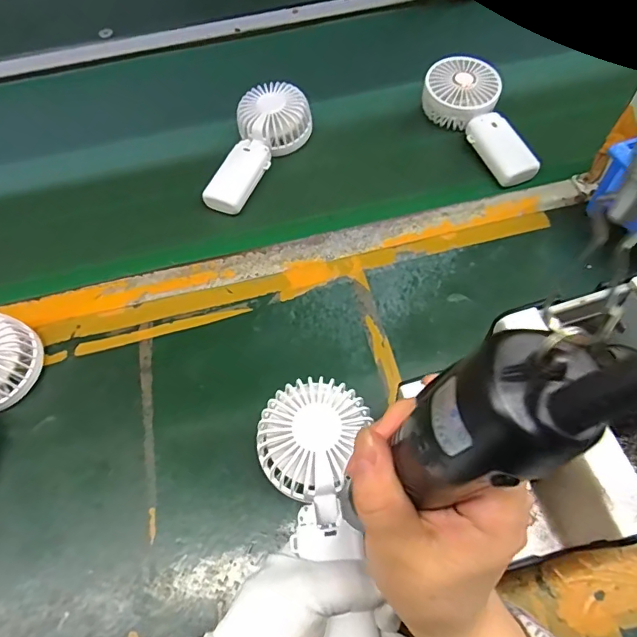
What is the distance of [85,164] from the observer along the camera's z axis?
60.9 cm

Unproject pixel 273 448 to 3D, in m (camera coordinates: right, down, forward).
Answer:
(-0.032, 0.092, 0.331)

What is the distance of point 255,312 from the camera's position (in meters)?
0.454

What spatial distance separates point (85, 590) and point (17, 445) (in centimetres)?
13.8

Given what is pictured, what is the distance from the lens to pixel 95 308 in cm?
46.6

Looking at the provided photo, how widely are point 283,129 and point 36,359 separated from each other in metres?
0.357

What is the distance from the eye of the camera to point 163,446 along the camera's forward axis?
0.395 meters

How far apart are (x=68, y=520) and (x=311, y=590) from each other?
0.711ft

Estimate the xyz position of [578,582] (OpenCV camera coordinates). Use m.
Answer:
(0.182, 0.185, 0.328)

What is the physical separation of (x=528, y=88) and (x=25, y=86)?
0.679 m

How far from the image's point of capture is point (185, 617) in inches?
13.09

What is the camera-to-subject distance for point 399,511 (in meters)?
0.185

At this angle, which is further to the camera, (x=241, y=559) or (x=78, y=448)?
(x=78, y=448)

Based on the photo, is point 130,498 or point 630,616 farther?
point 130,498

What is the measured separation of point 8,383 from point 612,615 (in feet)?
1.643

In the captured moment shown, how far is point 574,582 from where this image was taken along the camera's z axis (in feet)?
1.077

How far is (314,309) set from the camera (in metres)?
0.451

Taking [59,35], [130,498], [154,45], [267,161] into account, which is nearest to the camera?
[130,498]

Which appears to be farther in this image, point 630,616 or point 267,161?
point 267,161

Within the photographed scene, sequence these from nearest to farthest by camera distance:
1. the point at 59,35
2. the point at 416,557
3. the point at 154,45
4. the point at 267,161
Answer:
the point at 416,557
the point at 267,161
the point at 154,45
the point at 59,35

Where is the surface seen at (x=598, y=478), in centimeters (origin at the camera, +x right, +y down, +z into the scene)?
(13.6, 7.8, 22.7)

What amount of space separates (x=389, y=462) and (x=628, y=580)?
0.267 metres

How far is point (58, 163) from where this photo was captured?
61.0 centimetres
